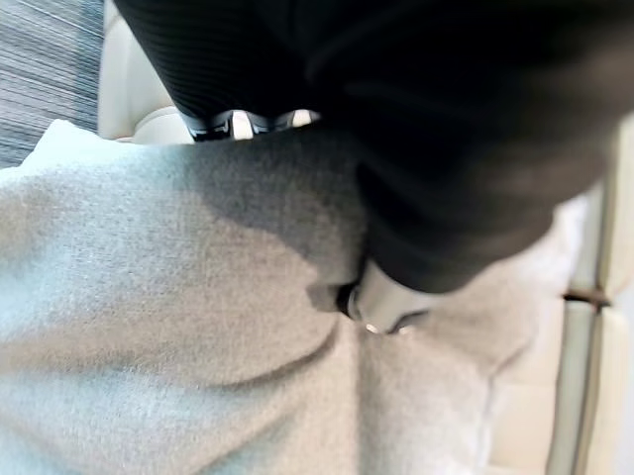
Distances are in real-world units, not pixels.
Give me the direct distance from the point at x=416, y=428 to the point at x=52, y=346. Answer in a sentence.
The vector from the point at x=416, y=428 to the point at x=52, y=346 has a length of 0.118 m.
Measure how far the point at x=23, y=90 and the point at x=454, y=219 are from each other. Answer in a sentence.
The estimated distance from the point at x=454, y=219 to the point at x=23, y=90 is 0.719 m.
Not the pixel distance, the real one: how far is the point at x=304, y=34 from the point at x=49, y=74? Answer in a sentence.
As the crow flies, the point at x=304, y=34 to the point at x=49, y=74 is 0.699 m.
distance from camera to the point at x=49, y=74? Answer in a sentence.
Relative to the camera, the point at x=49, y=74 sits at a depth of 0.518 m.
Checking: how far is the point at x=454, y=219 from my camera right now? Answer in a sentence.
The image puts the point at x=454, y=219 at a depth of 0.062 m.
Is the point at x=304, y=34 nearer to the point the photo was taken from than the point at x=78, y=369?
Yep
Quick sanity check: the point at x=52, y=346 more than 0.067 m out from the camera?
Yep
